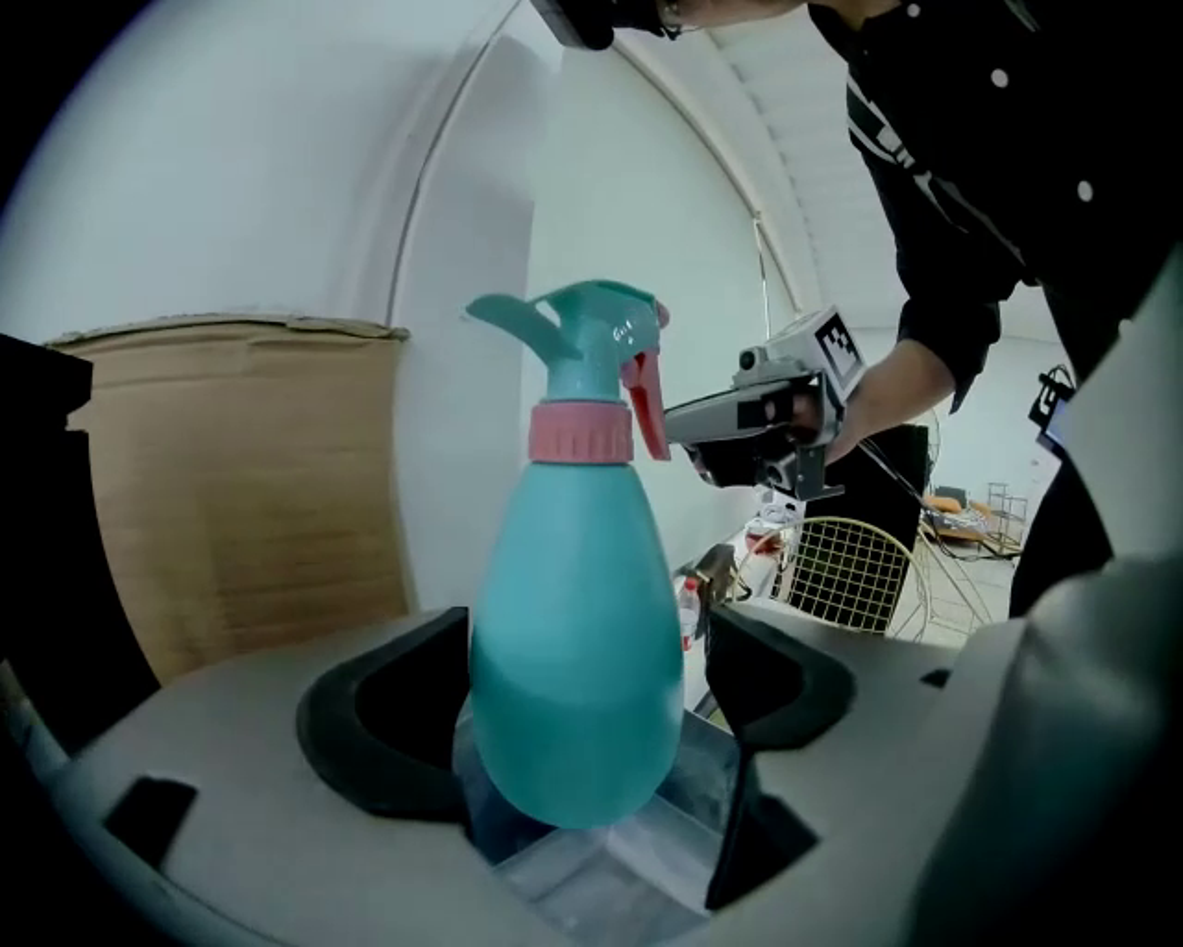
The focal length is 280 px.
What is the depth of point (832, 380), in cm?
16.7
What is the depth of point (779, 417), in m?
0.182
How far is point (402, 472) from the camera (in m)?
0.157
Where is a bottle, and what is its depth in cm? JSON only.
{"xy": [573, 629], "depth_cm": 6.0}
